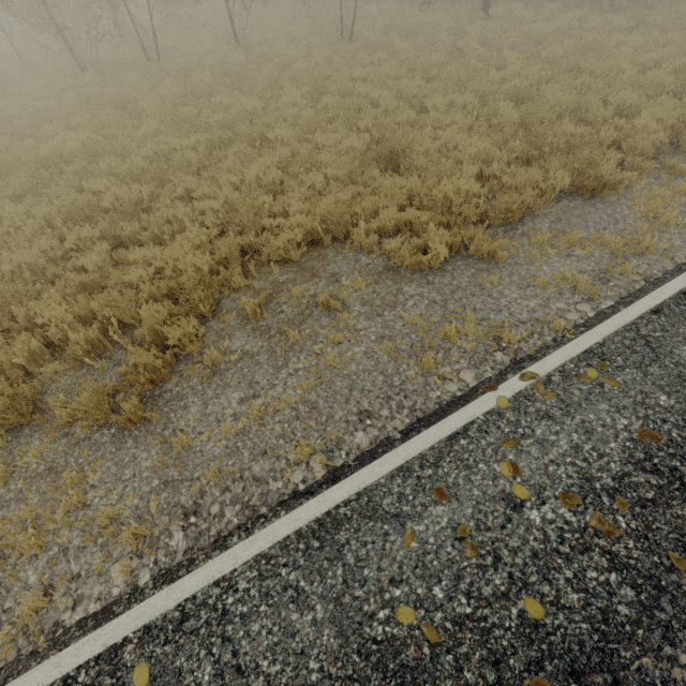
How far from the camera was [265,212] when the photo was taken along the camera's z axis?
6293 millimetres

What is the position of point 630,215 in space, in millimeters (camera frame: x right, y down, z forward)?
(4815, -2125, 5738)

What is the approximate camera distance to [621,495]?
296cm

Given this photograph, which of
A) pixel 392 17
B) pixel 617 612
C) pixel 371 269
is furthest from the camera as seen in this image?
pixel 392 17

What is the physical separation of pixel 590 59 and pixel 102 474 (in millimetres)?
14883

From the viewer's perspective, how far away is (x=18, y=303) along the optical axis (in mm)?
5598

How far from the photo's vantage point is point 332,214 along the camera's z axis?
5996 millimetres

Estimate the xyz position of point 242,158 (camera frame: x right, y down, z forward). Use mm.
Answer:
(-2222, -4100, 7605)

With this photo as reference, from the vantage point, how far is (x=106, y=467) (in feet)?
12.4

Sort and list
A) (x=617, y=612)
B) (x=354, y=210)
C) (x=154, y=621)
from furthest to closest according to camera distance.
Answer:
(x=354, y=210) → (x=154, y=621) → (x=617, y=612)

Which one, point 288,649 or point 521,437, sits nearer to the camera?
point 288,649

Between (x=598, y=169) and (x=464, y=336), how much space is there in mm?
4184

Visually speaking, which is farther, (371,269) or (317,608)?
(371,269)

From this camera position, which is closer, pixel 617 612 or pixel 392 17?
pixel 617 612

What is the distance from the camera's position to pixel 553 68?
30.6ft

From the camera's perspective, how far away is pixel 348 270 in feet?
18.1

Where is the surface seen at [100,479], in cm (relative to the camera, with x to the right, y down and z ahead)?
(-262, 147, 370)

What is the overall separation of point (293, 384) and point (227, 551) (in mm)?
1819

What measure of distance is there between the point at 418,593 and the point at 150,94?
1489 cm

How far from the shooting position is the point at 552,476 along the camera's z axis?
10.2 feet

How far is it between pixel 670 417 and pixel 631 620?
1919 millimetres

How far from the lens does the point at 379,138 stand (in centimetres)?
842

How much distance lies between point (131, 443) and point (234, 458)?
4.18 ft
